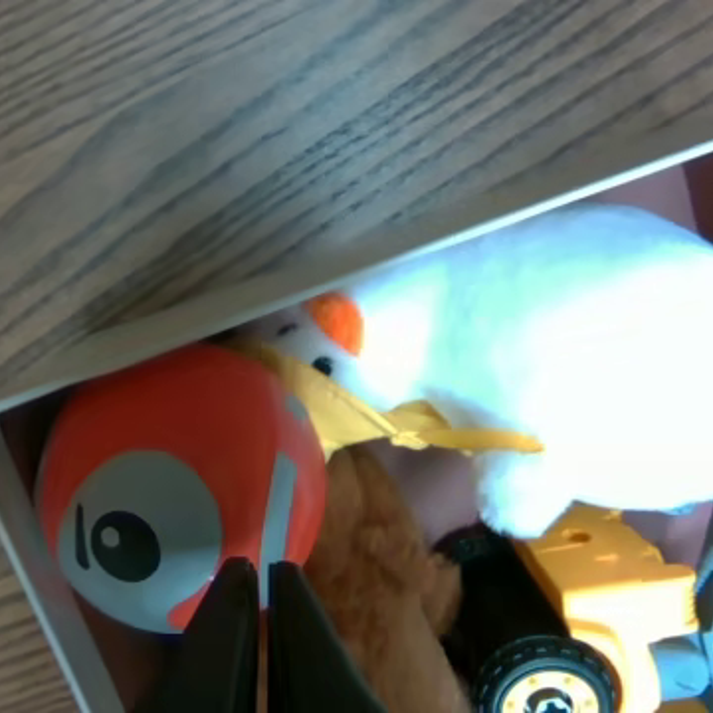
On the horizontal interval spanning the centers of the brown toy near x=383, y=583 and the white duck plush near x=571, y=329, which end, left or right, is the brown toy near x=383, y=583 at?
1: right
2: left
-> 2
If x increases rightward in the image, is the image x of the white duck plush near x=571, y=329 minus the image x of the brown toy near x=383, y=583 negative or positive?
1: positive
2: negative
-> 1
